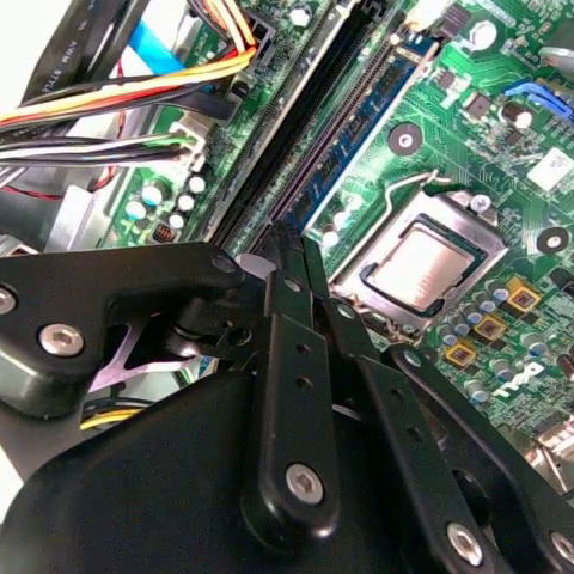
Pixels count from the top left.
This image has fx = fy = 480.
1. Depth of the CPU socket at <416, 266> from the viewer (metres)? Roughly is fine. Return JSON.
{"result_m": 0.19}
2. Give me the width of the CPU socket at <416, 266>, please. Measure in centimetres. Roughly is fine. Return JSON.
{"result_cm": 6}
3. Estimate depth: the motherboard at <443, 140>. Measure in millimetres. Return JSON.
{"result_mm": 169}
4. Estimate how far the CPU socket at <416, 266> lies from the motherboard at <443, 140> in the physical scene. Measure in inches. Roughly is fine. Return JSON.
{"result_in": 2}
